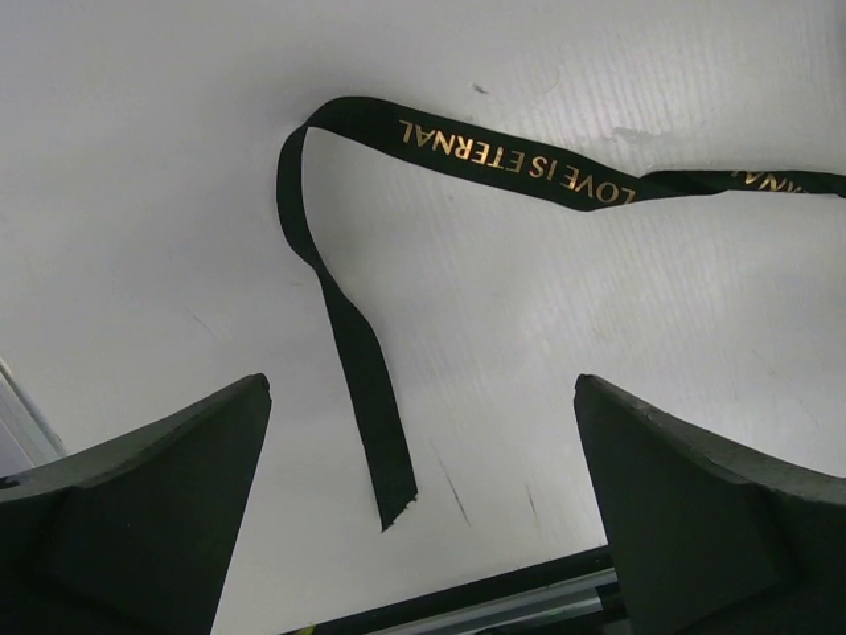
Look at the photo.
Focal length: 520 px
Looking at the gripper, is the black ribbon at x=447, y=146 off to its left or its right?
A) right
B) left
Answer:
A)
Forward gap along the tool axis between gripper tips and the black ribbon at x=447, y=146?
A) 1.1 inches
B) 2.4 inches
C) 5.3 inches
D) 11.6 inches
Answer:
C)
